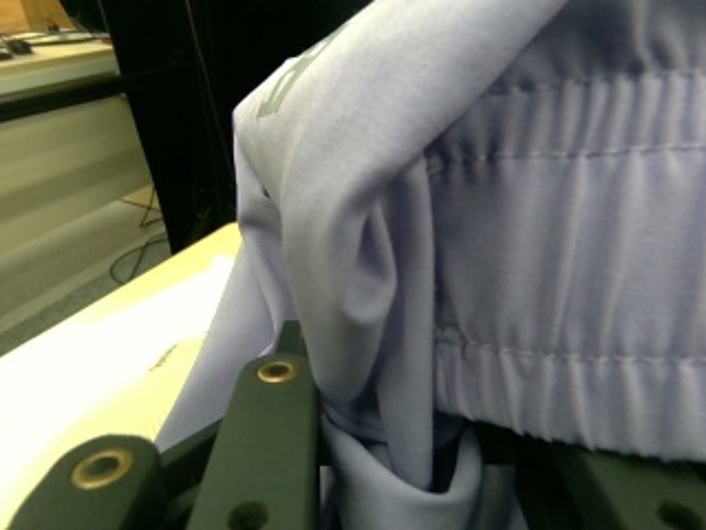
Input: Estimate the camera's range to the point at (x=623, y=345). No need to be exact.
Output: about 57 mm
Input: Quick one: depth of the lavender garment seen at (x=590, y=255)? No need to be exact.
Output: about 58 mm
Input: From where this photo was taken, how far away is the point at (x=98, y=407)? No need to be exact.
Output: about 401 mm
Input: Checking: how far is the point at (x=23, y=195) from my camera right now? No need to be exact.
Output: about 1398 mm
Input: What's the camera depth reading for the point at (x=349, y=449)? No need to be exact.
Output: about 73 mm
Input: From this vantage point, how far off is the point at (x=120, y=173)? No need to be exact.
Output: about 1655 mm
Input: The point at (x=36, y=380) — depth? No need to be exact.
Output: about 423 mm
